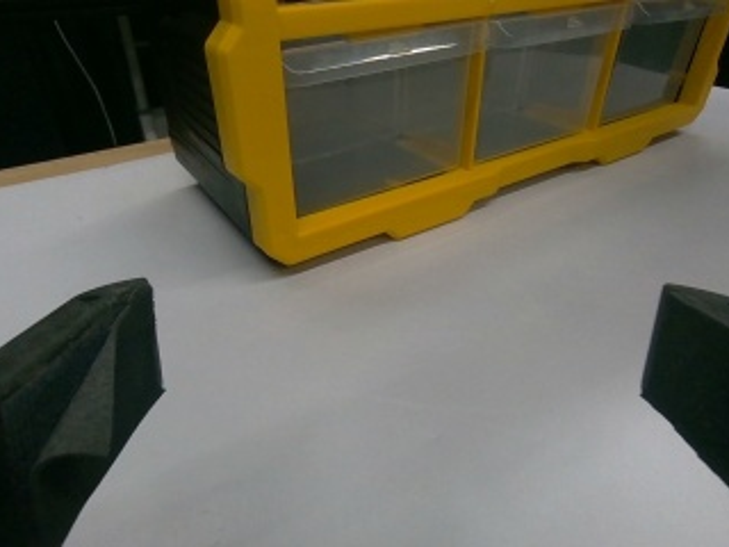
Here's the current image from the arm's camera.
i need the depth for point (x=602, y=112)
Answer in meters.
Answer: 0.358m
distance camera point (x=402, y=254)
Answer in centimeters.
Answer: 27.3cm
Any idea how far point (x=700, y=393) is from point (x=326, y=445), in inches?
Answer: 4.6in
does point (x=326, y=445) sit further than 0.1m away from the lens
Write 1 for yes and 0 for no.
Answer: 1
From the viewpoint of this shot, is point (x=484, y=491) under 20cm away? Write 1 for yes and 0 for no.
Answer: 1
